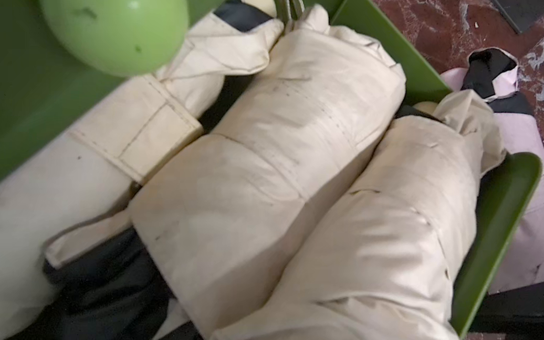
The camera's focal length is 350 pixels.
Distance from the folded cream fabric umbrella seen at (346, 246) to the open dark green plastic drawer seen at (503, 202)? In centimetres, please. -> As the crow flies, the open dark green plastic drawer seen at (503, 202) to the folded cream fabric umbrella seen at (346, 246) is 9.1 cm.
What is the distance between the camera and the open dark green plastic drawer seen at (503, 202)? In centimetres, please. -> The camera is separated from the open dark green plastic drawer seen at (503, 202) by 14.2 cm.
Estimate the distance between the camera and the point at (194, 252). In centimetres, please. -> The point at (194, 252) lies at roughly 11.0 cm from the camera.
